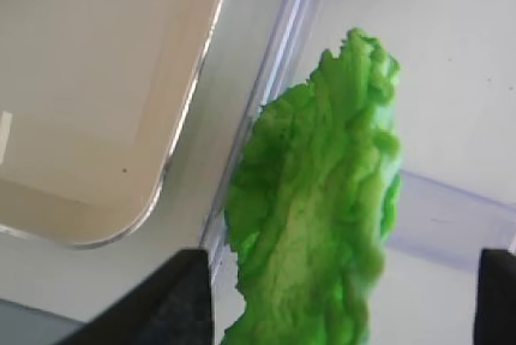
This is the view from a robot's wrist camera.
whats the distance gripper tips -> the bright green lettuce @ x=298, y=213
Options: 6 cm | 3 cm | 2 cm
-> 6 cm
